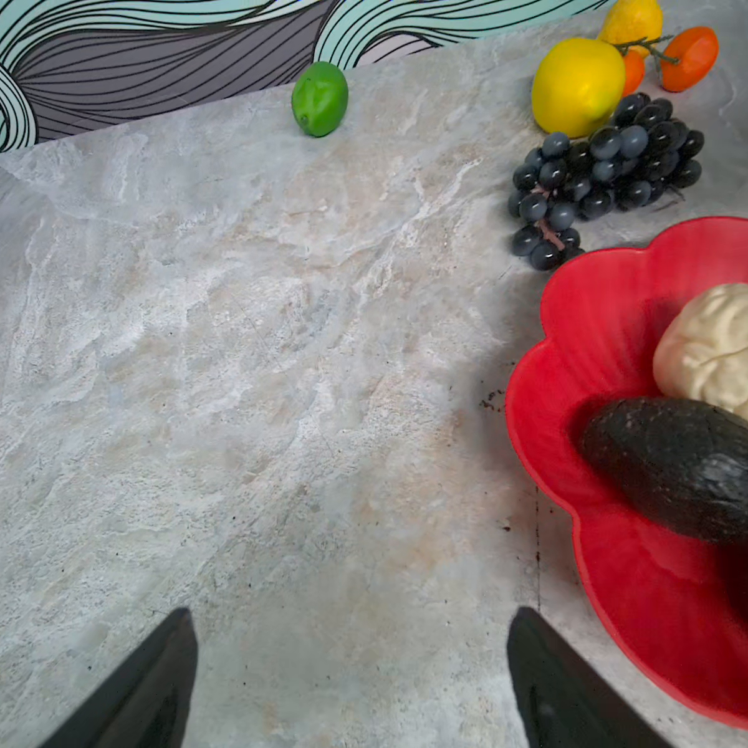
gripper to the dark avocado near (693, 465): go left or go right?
It's right for the dark avocado near (693, 465).
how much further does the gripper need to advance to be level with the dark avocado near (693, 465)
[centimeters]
Around 8.6 cm forward.
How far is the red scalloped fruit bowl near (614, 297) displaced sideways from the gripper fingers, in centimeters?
It comes to 15.8 cm to the right.
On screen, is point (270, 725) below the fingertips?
Yes.
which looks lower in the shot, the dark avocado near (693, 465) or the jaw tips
The jaw tips are lower in the shot.
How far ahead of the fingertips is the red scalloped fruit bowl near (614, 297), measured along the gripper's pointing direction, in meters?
Close to 0.183 m.
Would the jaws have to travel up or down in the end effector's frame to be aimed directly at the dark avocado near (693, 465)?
Move the gripper down.
